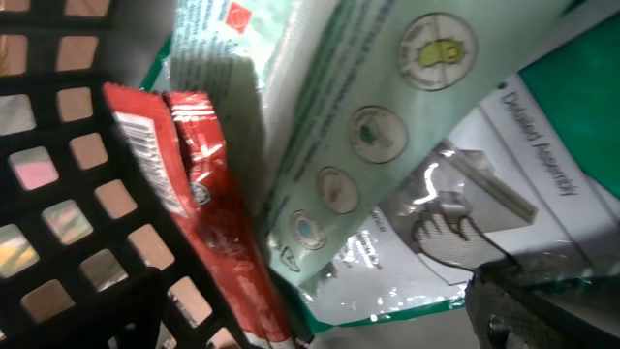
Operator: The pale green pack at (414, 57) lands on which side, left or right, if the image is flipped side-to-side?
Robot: left
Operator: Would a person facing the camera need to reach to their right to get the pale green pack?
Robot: no
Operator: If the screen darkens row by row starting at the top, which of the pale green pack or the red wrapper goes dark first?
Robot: the pale green pack
